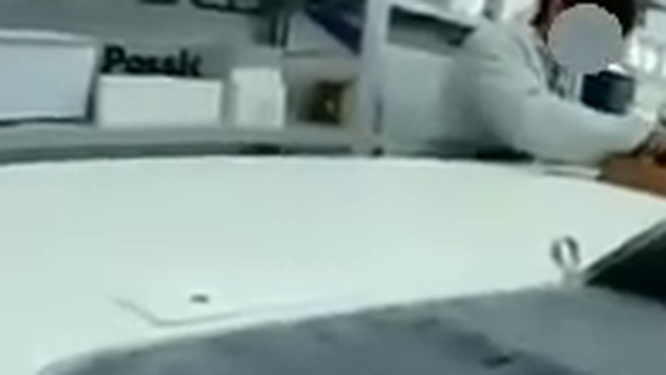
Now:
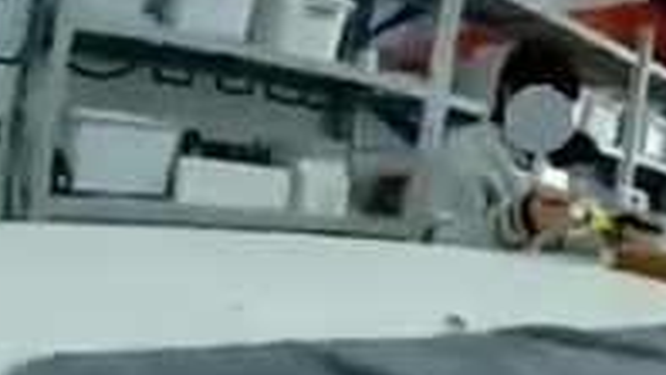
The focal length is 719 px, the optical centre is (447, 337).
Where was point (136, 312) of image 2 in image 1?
[41, 337]
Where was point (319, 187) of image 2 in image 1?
[253, 98]
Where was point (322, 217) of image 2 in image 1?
[258, 130]
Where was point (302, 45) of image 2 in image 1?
out of view
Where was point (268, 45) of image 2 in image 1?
out of view
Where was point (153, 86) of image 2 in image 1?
out of view
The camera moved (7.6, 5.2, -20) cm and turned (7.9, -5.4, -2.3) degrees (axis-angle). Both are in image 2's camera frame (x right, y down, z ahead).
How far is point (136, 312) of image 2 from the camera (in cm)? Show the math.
In image 1: (41, 337)
Lens distortion: too large to triangulate
Depth by eye ≈ 50.0 cm
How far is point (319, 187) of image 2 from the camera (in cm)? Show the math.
In image 1: (253, 98)
Lens distortion: too large to triangulate
Depth by eye ≈ 282.6 cm
